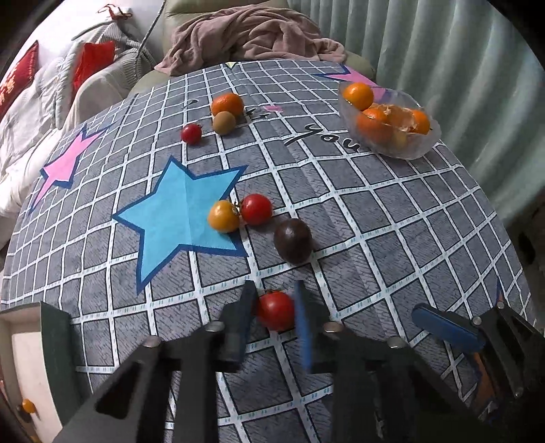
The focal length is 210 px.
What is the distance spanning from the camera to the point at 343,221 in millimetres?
152

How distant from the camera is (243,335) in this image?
7.6 cm

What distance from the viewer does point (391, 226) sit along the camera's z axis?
0.15 metres

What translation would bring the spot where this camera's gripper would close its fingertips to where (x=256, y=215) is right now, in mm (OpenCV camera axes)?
(-12, -47, 10)

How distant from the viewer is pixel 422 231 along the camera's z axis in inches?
5.90

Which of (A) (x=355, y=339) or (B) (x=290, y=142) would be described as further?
(B) (x=290, y=142)

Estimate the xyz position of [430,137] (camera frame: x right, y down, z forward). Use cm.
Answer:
(15.5, -9.6, 15.0)

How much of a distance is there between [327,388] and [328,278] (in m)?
0.07

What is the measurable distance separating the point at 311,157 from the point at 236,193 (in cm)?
7.8

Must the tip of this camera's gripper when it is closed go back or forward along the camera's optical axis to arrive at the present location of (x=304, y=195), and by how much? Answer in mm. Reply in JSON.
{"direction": "forward", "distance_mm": 35}

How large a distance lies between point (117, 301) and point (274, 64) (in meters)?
0.48

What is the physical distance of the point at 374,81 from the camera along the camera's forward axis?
634 millimetres

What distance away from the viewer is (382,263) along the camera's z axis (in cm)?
13.6

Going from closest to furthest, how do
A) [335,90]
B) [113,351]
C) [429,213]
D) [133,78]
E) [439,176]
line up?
[113,351] → [429,213] → [439,176] → [335,90] → [133,78]

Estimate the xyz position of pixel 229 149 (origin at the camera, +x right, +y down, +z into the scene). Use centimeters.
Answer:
(-4.5, -8.4, 19.5)

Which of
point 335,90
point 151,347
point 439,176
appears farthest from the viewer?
point 335,90

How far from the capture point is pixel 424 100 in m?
0.48

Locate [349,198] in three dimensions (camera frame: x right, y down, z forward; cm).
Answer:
(6.1, -2.8, 16.3)

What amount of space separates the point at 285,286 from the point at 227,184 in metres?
0.10

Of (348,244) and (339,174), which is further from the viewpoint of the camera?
(339,174)

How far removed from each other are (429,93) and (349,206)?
0.70 metres

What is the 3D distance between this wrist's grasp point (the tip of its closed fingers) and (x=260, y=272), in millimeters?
13

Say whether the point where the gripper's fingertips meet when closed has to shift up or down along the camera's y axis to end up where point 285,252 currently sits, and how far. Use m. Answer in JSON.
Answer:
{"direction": "up", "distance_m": 0.023}

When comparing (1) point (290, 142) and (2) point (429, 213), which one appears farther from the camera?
(1) point (290, 142)

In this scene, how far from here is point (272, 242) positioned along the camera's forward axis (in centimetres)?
14.5

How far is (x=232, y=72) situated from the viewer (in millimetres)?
325

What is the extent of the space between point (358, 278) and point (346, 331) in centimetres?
6.3
